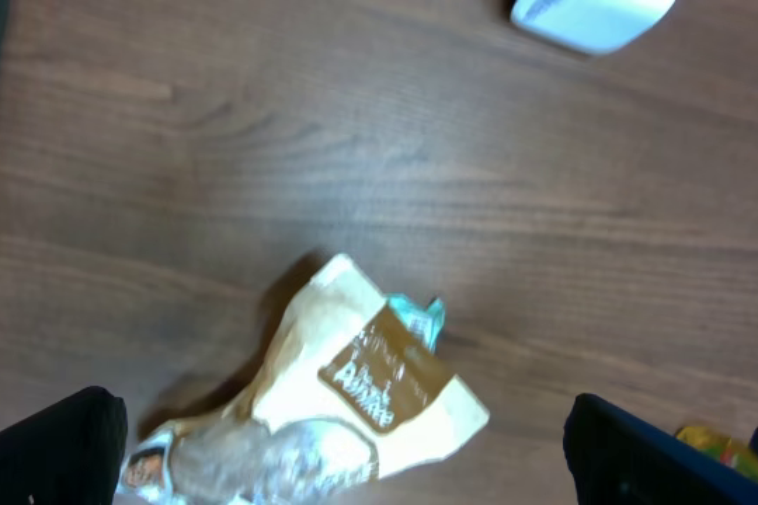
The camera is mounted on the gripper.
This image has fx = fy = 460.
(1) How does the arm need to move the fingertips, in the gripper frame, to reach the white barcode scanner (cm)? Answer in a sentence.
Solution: Using the gripper's own axes, the move from the fingertips to the white barcode scanner is 17.6 centimeters to the right, 7.6 centimeters up and 28.2 centimeters forward.
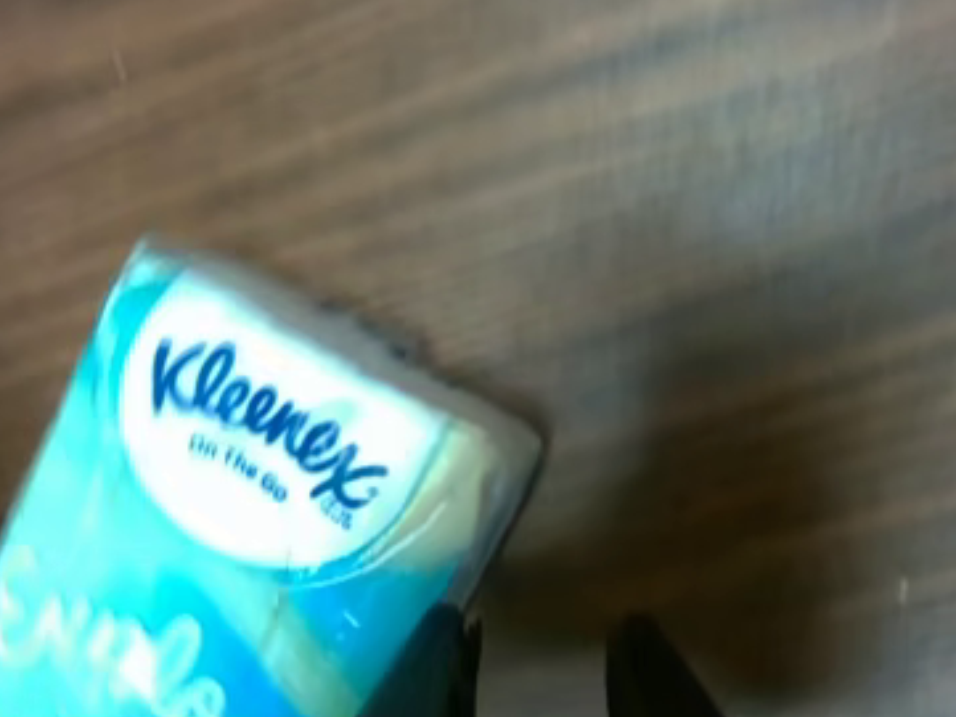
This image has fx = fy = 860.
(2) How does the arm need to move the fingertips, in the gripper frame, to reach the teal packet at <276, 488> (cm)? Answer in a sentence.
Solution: Using the gripper's own axes, the move from the fingertips to the teal packet at <276, 488> is 3.1 centimeters to the left, 1.8 centimeters up and 0.5 centimeters forward.
